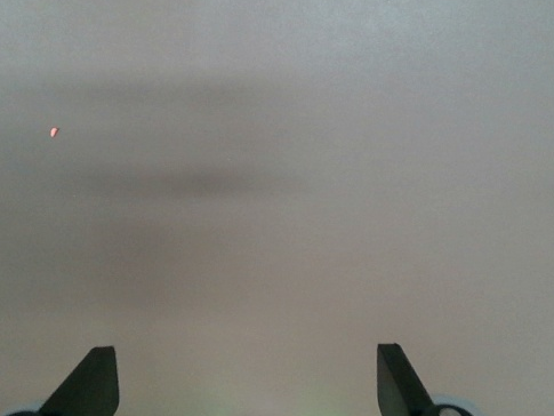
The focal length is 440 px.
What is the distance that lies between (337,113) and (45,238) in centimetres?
42.2

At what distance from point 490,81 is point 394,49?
0.395 ft

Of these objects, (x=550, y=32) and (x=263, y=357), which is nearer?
(x=550, y=32)

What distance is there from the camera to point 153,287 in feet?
2.034

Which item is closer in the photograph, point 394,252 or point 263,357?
point 394,252

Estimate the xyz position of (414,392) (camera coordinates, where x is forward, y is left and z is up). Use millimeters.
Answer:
(118, -36, -49)

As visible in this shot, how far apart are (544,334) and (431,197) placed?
0.904ft

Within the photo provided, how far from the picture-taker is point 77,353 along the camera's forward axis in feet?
2.179

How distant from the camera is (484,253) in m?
0.588

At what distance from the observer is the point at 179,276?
0.612 metres

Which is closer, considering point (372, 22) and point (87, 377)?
point (87, 377)

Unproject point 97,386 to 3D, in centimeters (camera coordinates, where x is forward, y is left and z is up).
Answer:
(13.5, 5.4, -5.4)

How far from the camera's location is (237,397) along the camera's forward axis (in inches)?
26.97

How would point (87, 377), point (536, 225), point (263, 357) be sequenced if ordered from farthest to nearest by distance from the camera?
point (263, 357)
point (536, 225)
point (87, 377)

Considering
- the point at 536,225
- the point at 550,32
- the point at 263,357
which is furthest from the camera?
the point at 263,357

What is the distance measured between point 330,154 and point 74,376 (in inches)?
17.73

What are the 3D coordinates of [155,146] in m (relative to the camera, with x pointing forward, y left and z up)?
(0.548, 0.151, 0.076)

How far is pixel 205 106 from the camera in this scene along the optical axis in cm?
52.9

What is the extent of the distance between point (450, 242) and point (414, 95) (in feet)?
0.664

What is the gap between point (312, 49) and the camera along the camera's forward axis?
502 mm

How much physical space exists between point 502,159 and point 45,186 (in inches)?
22.89

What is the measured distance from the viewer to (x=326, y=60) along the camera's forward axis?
1.659 feet

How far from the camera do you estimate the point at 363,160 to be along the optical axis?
21.54 inches
